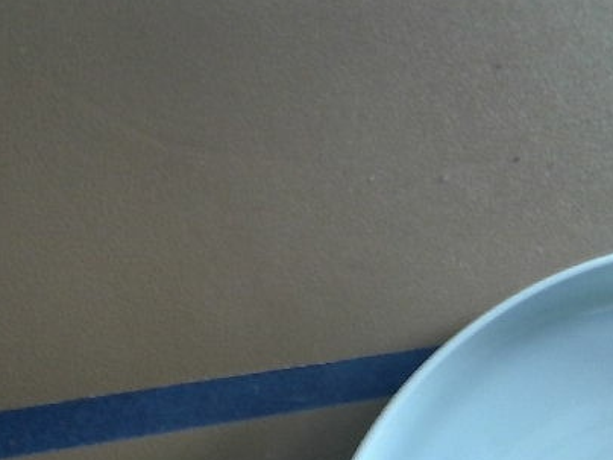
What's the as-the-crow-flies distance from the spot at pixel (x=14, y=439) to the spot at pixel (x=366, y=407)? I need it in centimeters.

approximately 7.9 centimeters

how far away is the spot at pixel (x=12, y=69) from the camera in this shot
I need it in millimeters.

approximately 148 millimeters

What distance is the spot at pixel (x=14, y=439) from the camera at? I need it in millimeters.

approximately 145 millimeters

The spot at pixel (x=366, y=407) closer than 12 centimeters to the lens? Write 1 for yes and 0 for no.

0

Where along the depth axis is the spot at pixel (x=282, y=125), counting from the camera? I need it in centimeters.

approximately 16.1 centimeters

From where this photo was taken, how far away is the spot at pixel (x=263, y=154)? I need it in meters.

approximately 0.159 meters

